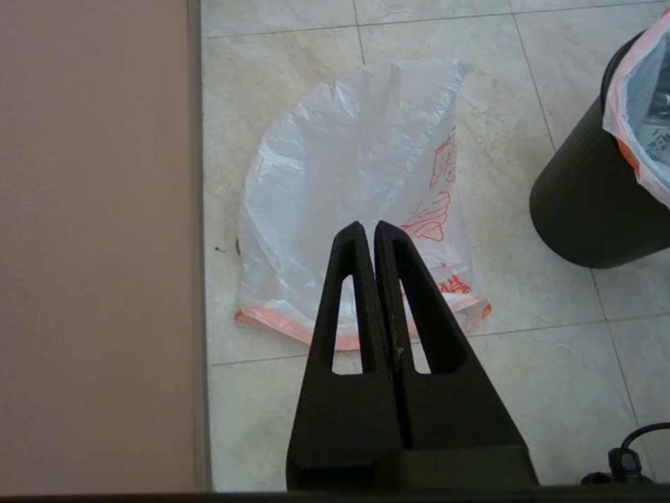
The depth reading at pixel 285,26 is 924 mm.
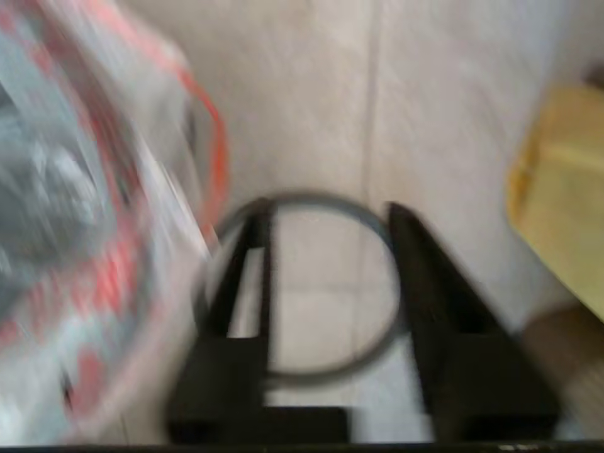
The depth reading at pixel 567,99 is 372 mm.
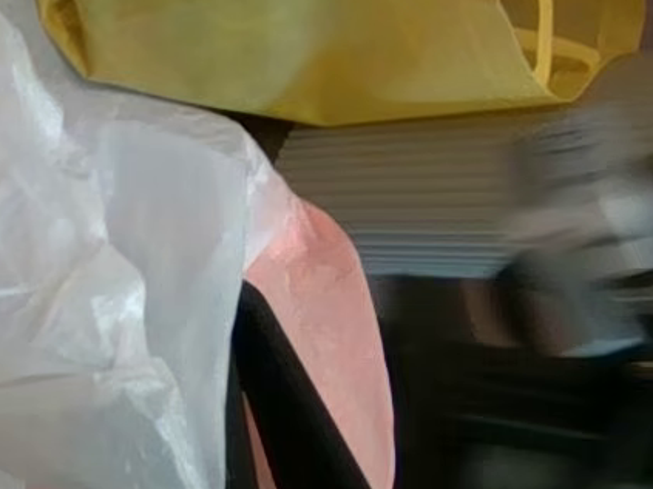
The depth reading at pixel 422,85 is 650 mm.
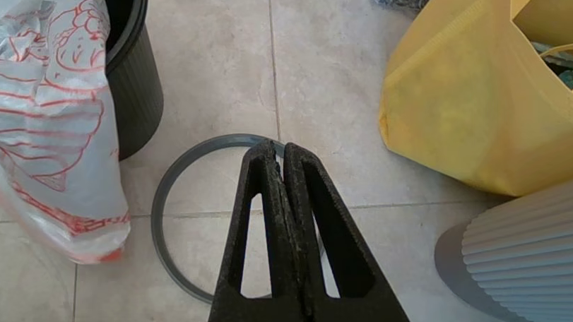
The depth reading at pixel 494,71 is 508 mm.
